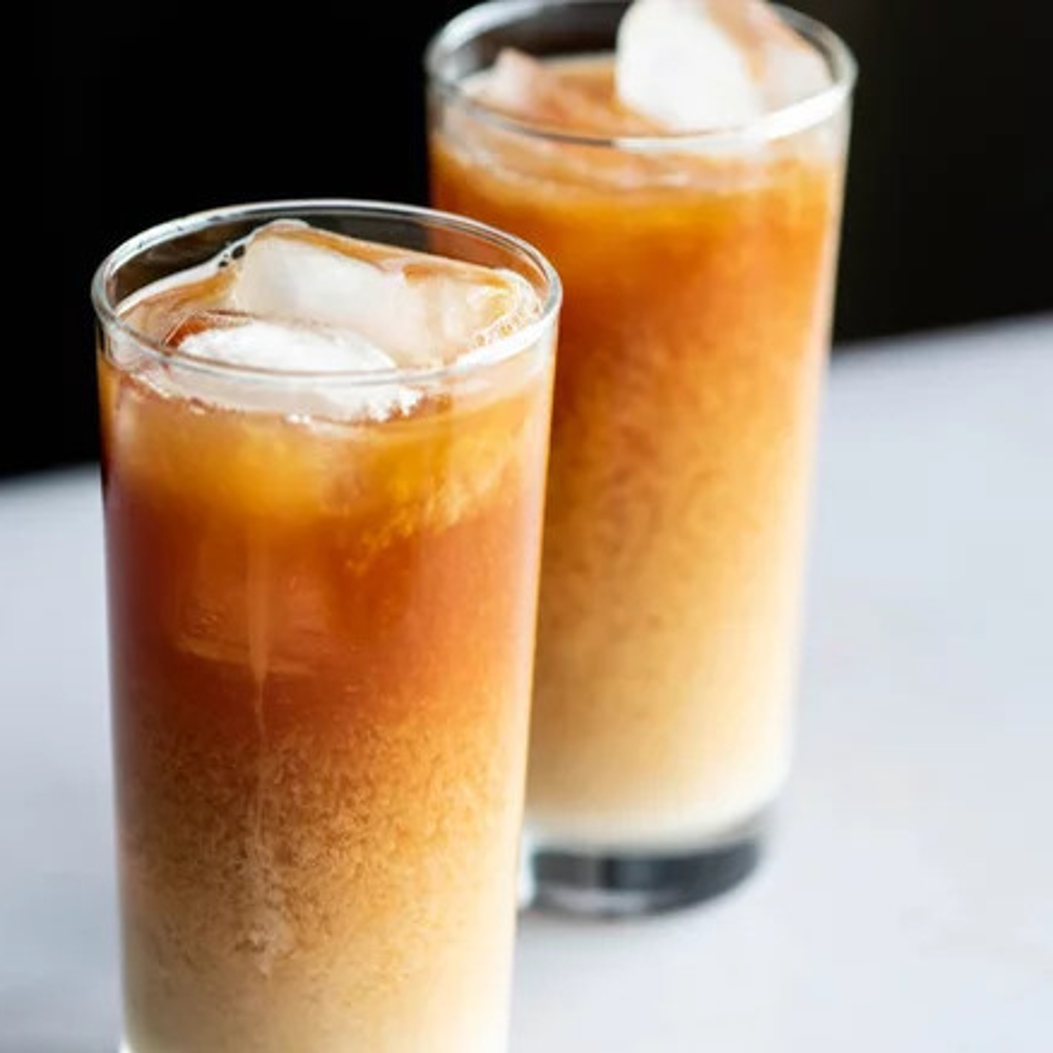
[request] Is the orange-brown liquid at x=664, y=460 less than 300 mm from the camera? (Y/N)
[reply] N
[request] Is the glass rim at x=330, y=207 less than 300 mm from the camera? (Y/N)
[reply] N
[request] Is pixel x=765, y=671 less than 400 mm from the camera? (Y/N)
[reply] N
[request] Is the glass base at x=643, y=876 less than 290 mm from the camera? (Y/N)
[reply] N
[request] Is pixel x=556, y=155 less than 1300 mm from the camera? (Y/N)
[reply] Y
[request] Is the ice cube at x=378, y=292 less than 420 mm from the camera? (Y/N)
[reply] N
